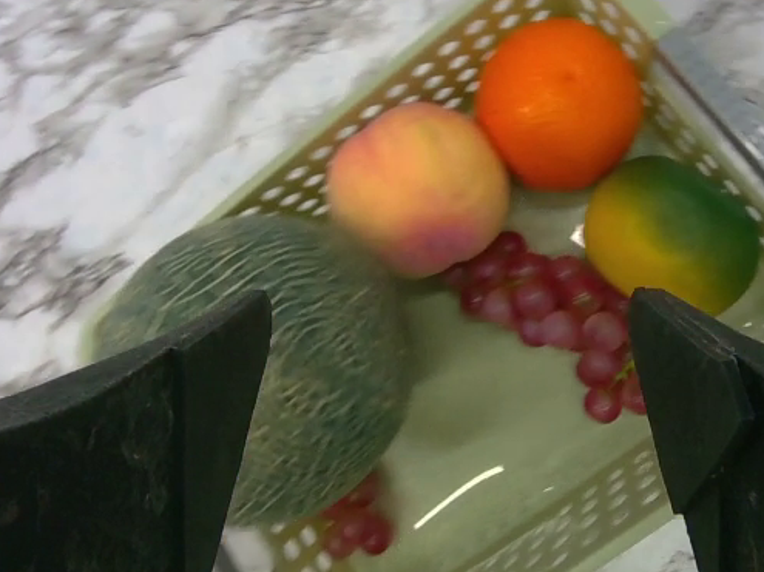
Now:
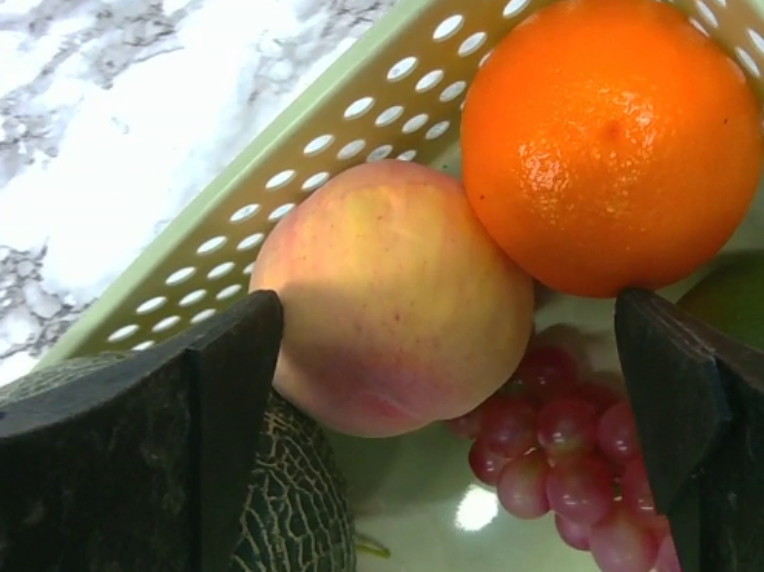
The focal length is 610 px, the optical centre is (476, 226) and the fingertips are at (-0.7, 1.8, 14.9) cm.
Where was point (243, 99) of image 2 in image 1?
[223, 105]
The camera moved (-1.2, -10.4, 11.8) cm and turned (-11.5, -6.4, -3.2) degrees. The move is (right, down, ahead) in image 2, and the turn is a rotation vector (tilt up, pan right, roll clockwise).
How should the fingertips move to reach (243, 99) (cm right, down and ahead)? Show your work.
Match in image 1: (223, 105)
Lens distortion: small
Without the rotation = (223, 105) rotated by (11.5, 6.4, 3.2) degrees = (297, -35)
Disparity in y = -35 - 99 = -134 px
Pixels from centre = -35 - 226 = -261 px
Depth = (focal length * move down - pixels from centre * move ahead) / disparity = (610 * (-10.4) - (-261) * 11.8) / (-134) = (-6344 - (-3079.8)) / (-134) = -3264.2 / (-134) = 24.4 cm
Right of the camera = (x - centre x) * depth / focal length = (243 - 476) * 24.4 / 610 = -9.3 cm
Down from the camera = (y - centre y) * depth / focal length = (99 - 226) * 24.4 / 610 = -5.1 cm
Offset = (right, down, depth) - fingertips = (-9.3, -5.1, 24.4) - (-0.7, 1.8, 14.9) = (-8.6, -6.9, 9.5) cm
Would closing now pinch that exact spot? no
